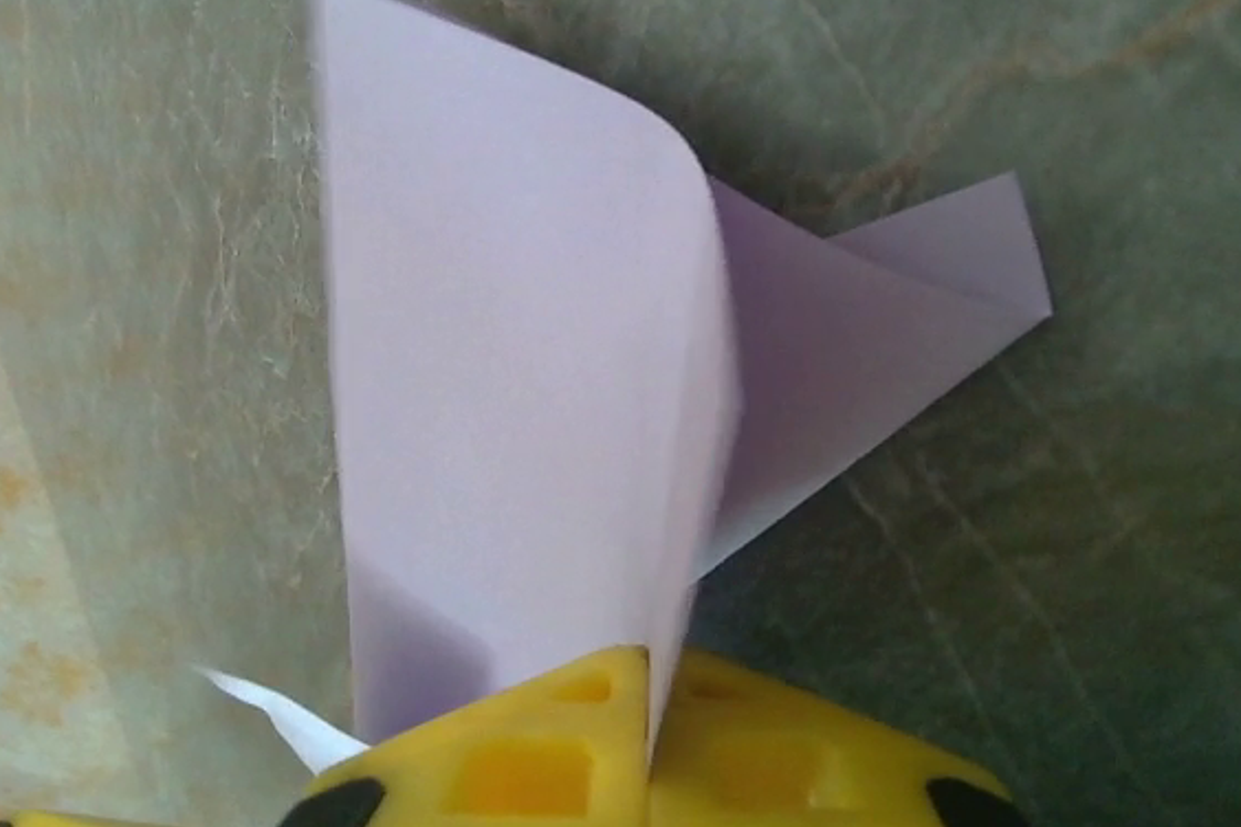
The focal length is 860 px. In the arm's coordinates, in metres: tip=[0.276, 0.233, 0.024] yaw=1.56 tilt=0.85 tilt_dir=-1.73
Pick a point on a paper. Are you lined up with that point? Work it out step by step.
Paper: at (603, 368)
Spot straight below the gripper: (710, 653)
Error right in the picture ≈ -0.014 m
Error up in the picture ≈ 0.032 m
Picture right, in the arm's axes = (cos(yaw), sin(yaw)) = (cos(1.56), sin(1.56)) = (0.011, 1.000)
Picture up, in the arm's axes = (-sin(yaw), cos(yaw)) = (-1.000, 0.011)
Move = error right × picture right + error up × picture up = -0.014 × (0.011, 1.000) + 0.032 × (-1.000, 0.011) = (-0.032, -0.014) m
Goal = tip + move = (0.276, 0.233) + (-0.032, -0.014) = (0.244, 0.219) m
Distance to move = √((-0.032)² + (-0.014)²) = 0.035 m
Lined up (within 0.02 m)? 0.035 ≥ 0.02, so no
